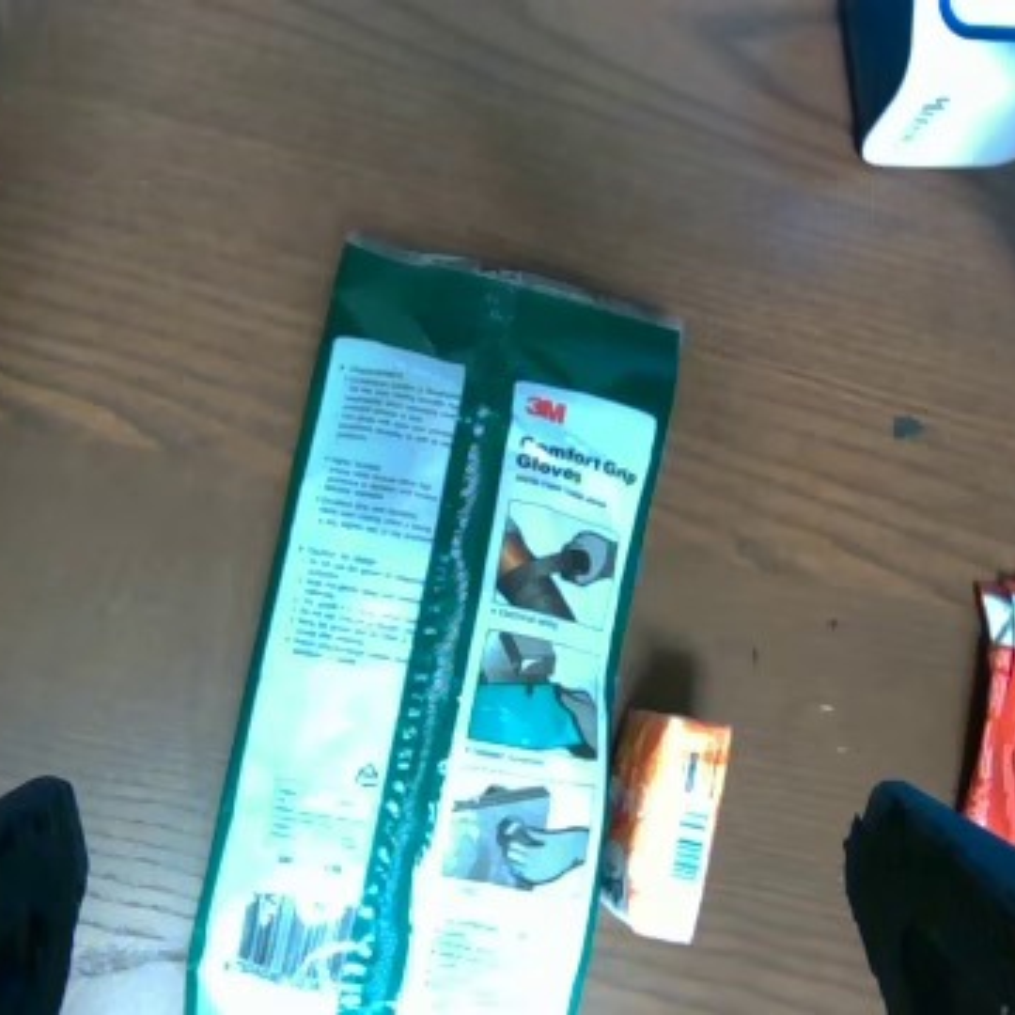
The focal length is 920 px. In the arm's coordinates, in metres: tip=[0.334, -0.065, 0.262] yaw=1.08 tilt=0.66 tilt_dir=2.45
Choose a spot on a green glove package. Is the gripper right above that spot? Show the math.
Green glove package: at (401, 886)
Spot straight below the gripper: (355, 727)
Error right in the picture ≈ 0.017 m
Error up in the picture ≈ -0.053 m
Picture right, in the arm's axes = (cos(yaw), sin(yaw)) = (cos(1.08), sin(1.08)) = (0.471, 0.882)
Picture up, in the arm's axes = (-sin(yaw), cos(yaw)) = (-0.882, 0.471)
Move = error right × picture right + error up × picture up = 0.017 × (0.471, 0.882) + (-0.053) × (-0.882, 0.471) = (0.055, -0.010) m
New position = tip + move = (0.334, -0.065) + (0.055, -0.010) = (0.389, -0.075) m
Length of the move = √(0.055² + (-0.010)²) = 0.056 m
Lined up (within 0.02 m)? 0.056 ≥ 0.02, so no
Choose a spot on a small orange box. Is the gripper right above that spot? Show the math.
Small orange box: at (669, 771)
Spot straight below the gripper: (355, 727)
Error right in the picture ≈ 0.109 m
Error up in the picture ≈ -0.014 m
Picture right, in the arm's axes = (cos(yaw), sin(yaw)) = (cos(1.08), sin(1.08)) = (0.471, 0.882)
Picture up, in the arm's axes = (-sin(yaw), cos(yaw)) = (-0.882, 0.471)
Move = error right × picture right + error up × picture up = 0.109 × (0.471, 0.882) + (-0.014) × (-0.882, 0.471) = (0.064, 0.090) m
New position = tip + move = (0.334, -0.065) + (0.064, 0.090) = (0.398, 0.025) m
Length of the move = √(0.064² + 0.090²) = 0.110 m
Lined up (within 0.02 m)? 0.110 ≥ 0.02, so no
